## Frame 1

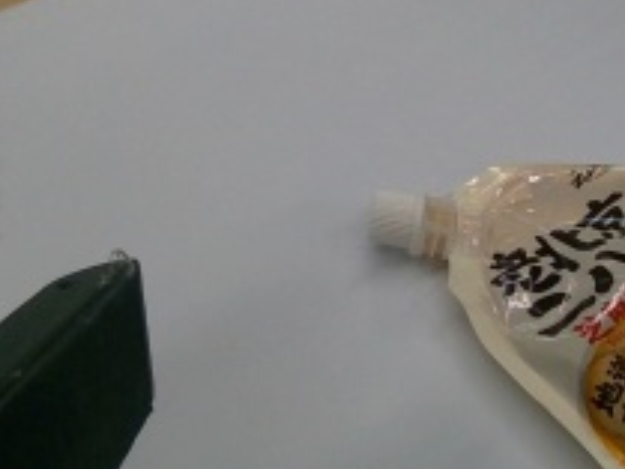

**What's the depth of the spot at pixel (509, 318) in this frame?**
That's 18.5 cm.

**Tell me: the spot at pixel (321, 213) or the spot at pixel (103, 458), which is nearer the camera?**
The spot at pixel (103, 458) sits closer.

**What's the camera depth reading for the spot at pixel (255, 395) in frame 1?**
The camera is 18.9 cm from the spot at pixel (255, 395) in frame 1.

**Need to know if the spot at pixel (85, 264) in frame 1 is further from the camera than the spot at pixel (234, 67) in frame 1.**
No.

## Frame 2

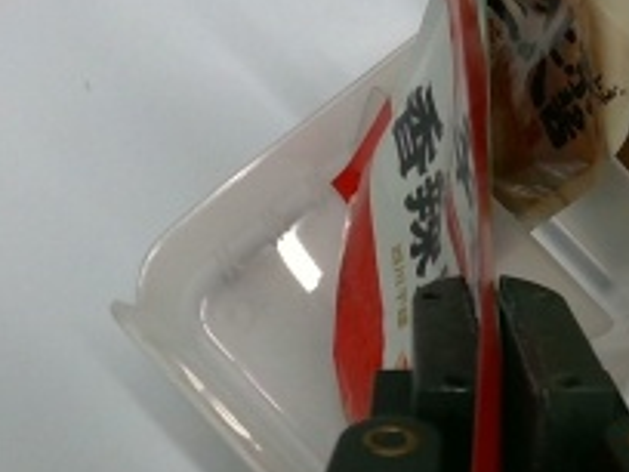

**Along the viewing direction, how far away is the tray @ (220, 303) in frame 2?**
It's 28.7 cm away.

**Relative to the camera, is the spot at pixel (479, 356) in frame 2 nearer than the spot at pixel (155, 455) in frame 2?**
Yes.

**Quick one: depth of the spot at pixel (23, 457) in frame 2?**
26.8 cm.

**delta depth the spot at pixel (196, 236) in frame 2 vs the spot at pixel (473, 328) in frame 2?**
By about 17.5 cm.

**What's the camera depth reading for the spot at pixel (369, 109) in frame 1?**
Somewhere near 27.3 cm.

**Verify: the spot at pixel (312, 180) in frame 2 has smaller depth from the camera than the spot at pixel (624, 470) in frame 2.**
No.

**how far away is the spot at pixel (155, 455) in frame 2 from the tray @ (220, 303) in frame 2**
I'd say 6.4 cm.

